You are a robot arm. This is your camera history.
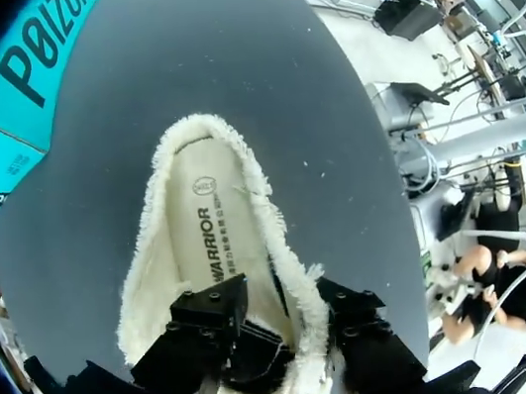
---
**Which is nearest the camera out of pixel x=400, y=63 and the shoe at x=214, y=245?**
The shoe at x=214, y=245

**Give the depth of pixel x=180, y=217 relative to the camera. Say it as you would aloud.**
Thirteen centimetres

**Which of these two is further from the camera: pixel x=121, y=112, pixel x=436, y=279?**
Pixel x=436, y=279

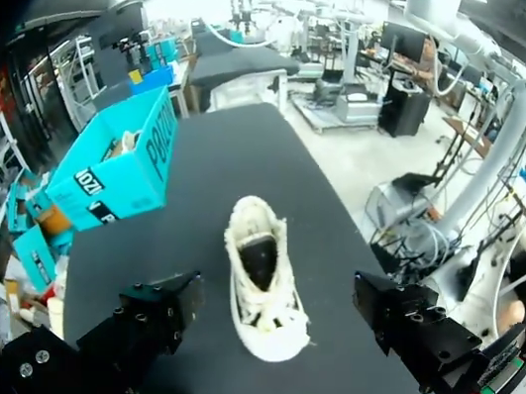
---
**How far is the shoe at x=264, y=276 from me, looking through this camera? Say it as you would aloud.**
Twenty-five centimetres

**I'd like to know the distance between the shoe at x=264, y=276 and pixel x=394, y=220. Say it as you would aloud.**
Ninety-six centimetres

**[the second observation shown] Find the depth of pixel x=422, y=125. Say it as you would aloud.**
Two hundred thirteen centimetres

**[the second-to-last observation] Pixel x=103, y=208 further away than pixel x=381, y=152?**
No

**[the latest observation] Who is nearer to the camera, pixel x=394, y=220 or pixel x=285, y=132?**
Pixel x=285, y=132

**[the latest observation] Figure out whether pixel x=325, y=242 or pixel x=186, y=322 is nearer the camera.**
Pixel x=186, y=322

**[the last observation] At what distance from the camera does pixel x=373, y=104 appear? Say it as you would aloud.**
One hundred seventy-five centimetres

